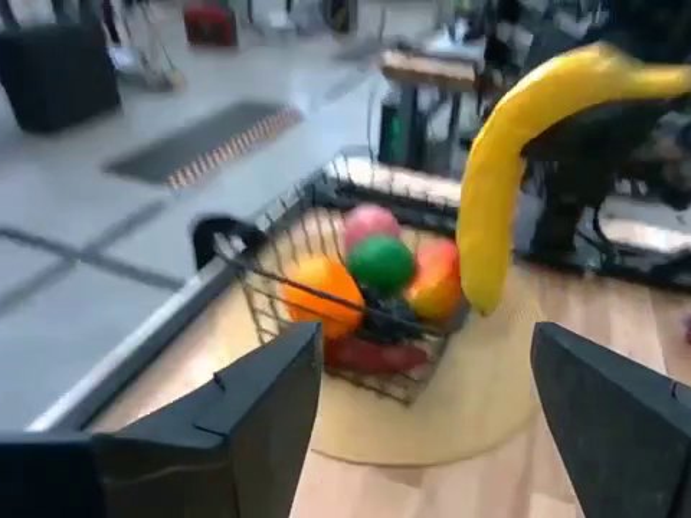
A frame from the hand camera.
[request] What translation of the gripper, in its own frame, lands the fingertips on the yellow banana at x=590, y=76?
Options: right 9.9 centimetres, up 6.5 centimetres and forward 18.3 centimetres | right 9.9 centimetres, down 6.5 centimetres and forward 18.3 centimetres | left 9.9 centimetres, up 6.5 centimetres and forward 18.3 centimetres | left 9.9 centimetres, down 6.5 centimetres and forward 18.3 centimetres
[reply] right 9.9 centimetres, up 6.5 centimetres and forward 18.3 centimetres
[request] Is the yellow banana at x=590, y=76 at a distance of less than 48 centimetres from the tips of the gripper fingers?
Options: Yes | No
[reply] Yes
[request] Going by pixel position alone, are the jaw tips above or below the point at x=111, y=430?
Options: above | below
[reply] above
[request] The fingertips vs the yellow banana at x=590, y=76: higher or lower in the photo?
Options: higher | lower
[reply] lower
